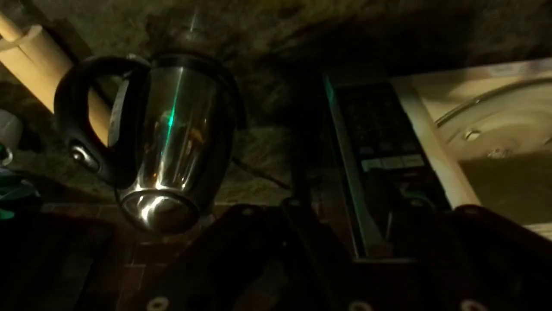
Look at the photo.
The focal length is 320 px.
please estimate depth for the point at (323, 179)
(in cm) 66.8 cm.
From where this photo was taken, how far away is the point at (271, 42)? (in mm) I'd say 444 mm.
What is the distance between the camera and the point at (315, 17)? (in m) It's 0.419 m away.
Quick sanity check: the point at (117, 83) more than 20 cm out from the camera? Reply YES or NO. YES
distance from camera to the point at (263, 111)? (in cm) Its depth is about 53.9 cm.
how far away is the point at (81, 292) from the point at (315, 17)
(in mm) roughly 627 mm
